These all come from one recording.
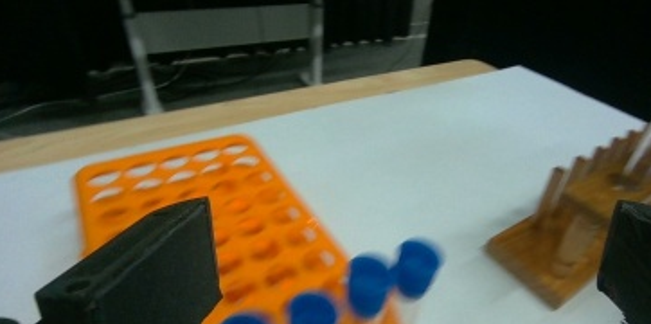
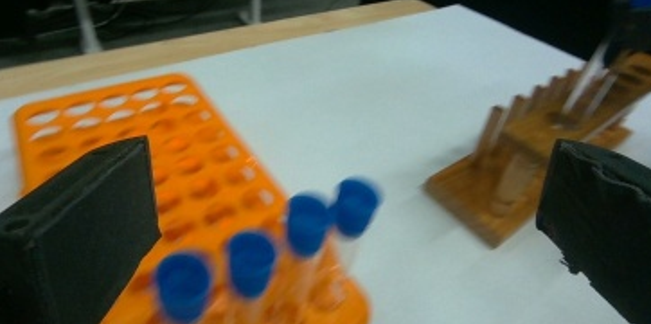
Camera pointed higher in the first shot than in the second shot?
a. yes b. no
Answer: a
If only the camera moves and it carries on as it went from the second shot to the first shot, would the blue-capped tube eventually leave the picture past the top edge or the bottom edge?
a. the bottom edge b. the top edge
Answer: a
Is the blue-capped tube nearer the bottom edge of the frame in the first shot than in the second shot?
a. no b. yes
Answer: b
